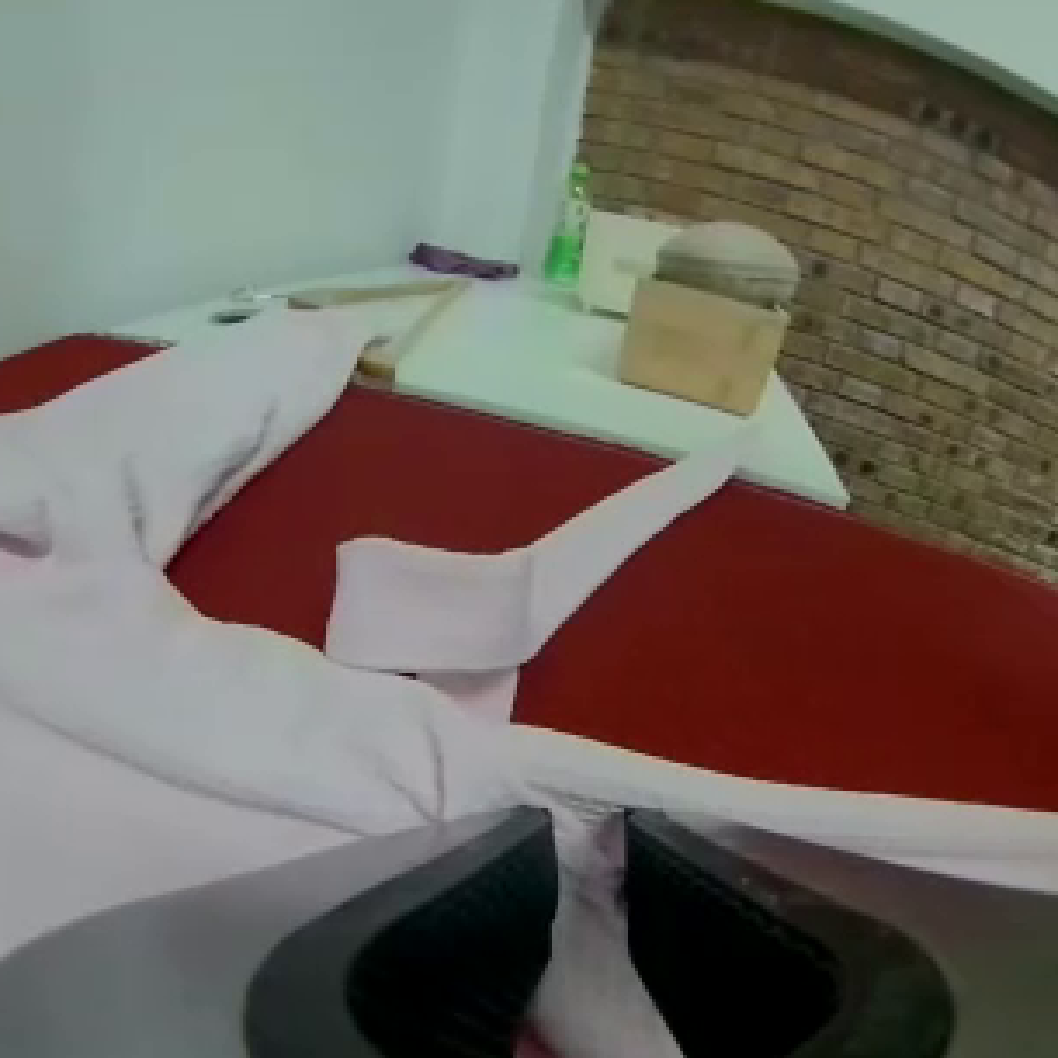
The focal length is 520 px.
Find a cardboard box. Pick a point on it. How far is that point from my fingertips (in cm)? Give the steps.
Where the fingertips would meet: pixel (616, 800), depth ≈ 11.0 cm
Cardboard box: pixel (709, 348), depth ≈ 36.9 cm
Ahead = object depth − fingertip depth = 36.9 − 11.0 = 25.9 cm
Right of the fingertips ≈ 8.7 cm
Down from the fingertips ≈ -21.1 cm
Straight-line distance = √(ahead² + right² + down²) = √(25.9² + 8.7² + (-21.1)²) = 34.5 cm
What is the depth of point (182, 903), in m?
0.060
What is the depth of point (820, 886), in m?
0.070
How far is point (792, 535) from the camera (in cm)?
25.1
